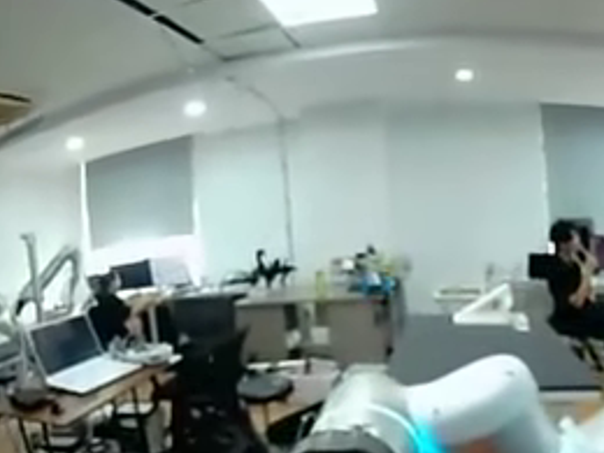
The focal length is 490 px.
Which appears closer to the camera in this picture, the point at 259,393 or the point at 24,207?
the point at 259,393

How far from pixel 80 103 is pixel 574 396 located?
4130mm

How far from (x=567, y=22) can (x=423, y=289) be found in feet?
9.672

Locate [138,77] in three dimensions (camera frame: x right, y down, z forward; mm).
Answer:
(-1284, -1251, 3692)

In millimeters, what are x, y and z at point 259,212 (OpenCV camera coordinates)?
(-459, -159, 5342)

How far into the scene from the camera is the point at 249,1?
2.696 m

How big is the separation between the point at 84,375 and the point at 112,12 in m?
1.970

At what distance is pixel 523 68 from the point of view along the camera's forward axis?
3.639m

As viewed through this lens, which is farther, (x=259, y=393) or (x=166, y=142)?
(x=166, y=142)

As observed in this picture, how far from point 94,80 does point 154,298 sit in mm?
2367

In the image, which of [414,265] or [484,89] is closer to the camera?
[484,89]

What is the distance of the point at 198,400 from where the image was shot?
1.608 metres

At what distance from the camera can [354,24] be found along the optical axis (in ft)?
10.413

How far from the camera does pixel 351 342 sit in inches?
139.08

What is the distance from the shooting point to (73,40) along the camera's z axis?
2.713 meters

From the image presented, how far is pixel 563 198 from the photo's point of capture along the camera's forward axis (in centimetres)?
456.3

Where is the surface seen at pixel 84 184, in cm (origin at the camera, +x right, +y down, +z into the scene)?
(-278.5, -68.5, 600.2)

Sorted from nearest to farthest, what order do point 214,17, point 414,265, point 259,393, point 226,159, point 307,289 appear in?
point 259,393
point 214,17
point 307,289
point 414,265
point 226,159

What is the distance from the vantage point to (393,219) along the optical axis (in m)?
4.900

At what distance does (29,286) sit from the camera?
8.782 feet

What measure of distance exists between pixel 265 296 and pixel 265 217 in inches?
59.90

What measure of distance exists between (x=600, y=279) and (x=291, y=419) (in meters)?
3.738

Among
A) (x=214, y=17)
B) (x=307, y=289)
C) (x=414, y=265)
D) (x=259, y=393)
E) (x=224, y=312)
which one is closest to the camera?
(x=259, y=393)
